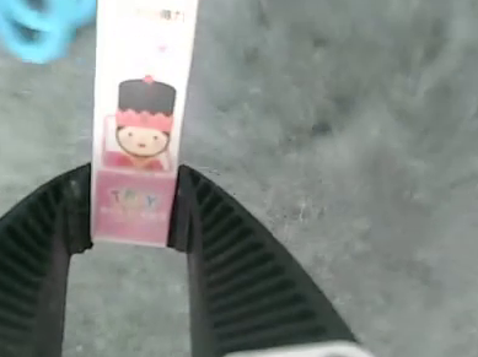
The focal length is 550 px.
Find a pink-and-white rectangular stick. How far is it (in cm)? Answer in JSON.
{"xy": [145, 47], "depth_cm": 11.0}
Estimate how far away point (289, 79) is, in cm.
20.7
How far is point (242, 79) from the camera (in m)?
0.21
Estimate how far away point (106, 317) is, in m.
0.22
